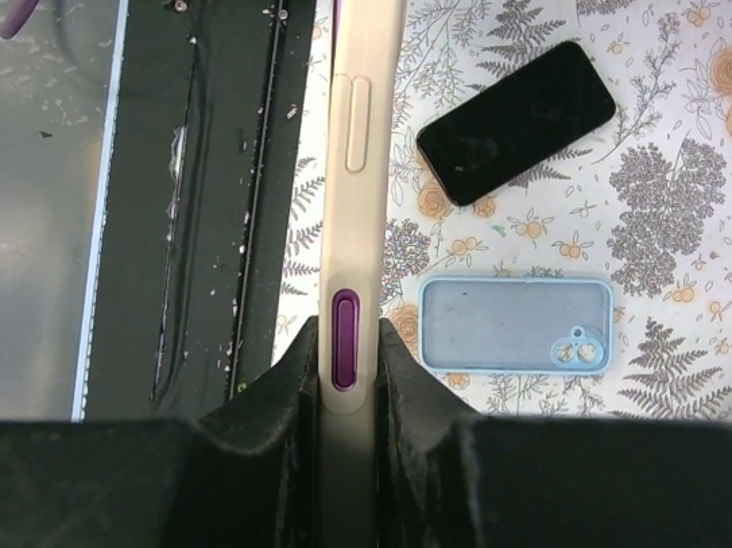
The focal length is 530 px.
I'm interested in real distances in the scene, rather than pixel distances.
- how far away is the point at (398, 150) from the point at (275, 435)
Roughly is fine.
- About 38cm apart.
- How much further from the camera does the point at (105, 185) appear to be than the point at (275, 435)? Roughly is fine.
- About 36cm further away.
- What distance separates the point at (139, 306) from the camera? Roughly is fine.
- Depth: 43cm.
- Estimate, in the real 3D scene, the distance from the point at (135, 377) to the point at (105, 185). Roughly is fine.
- About 16cm, straight-line.
